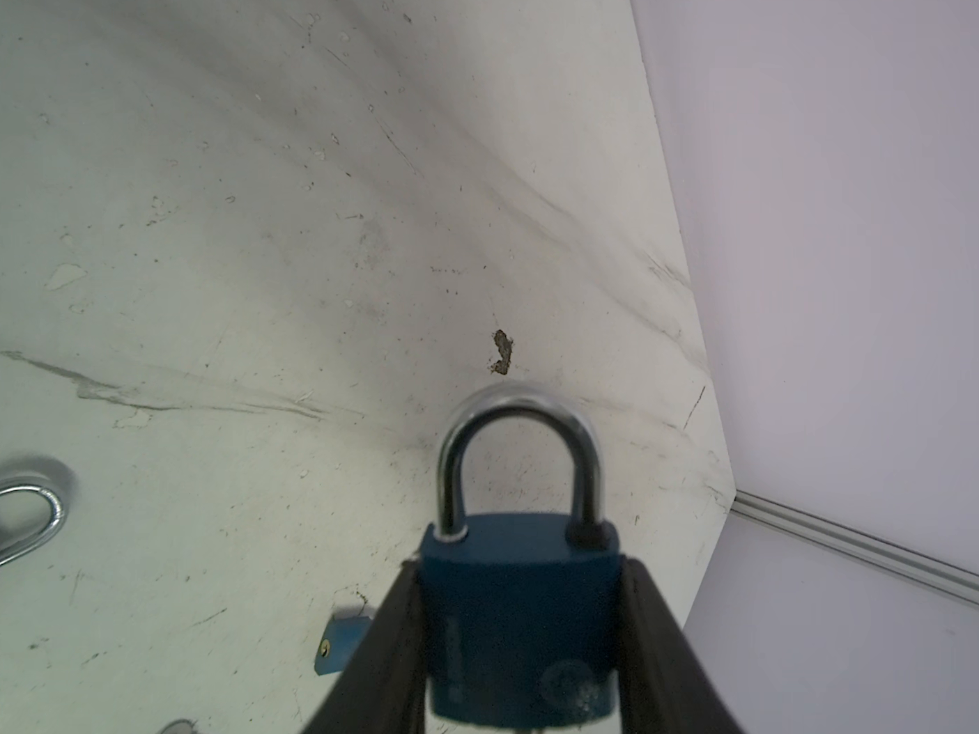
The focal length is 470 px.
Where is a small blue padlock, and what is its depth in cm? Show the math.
Location: (520, 575)
Opposite edges: (421, 552), (620, 560)
Apparent span = sqrt((620 - 421)^2 + (560 - 552)^2) = 199 px
True span: about 3.6 cm
Distance from the camera = focal length * true span / apparent span = 470 * 3.6 / 199 = 8.5 cm
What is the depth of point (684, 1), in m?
0.40
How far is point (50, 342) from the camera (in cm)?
16.7
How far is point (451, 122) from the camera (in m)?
0.28
